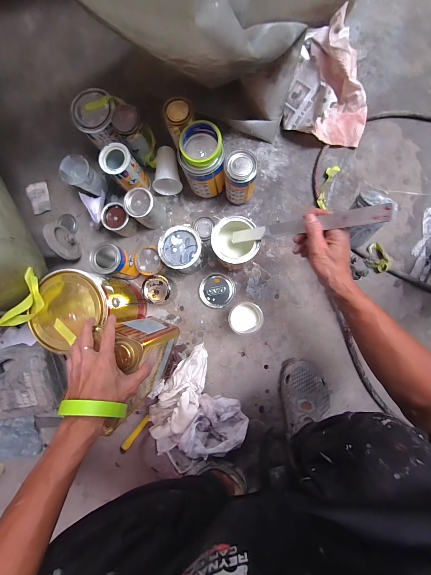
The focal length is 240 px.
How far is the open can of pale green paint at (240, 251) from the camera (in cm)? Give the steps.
Opposite edges: (236, 215), (236, 270)
Actual size ≈ 13.3 cm
Size in pixels = 270 - 215 = 55 px
Depth = focal length * actual size / size in pixels = 240 * 13.3 / 55 = 58.0 cm
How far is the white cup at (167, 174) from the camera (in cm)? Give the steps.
Opposite edges: (160, 147), (171, 196)
Actual size ≈ 13.4 cm
Size in pixels = sqrt((171 - 160)^2 + (196 - 147)^2) = 50 px
Depth = focal length * actual size / size in pixels = 240 * 13.4 / 50 = 64.3 cm
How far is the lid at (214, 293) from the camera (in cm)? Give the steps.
Opposite edges: (198, 290), (235, 290)
Actual size ≈ 10.1 cm
Size in pixels = 235 - 198 = 37 px
Depth = focal length * actual size / size in pixels = 240 * 10.1 / 37 = 65.5 cm
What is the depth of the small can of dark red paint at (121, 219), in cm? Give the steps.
Opposite edges: (101, 222), (135, 222)
Actual size ≈ 9.2 cm
Size in pixels = 135 - 101 = 34 px
Depth = focal length * actual size / size in pixels = 240 * 9.2 / 34 = 64.9 cm
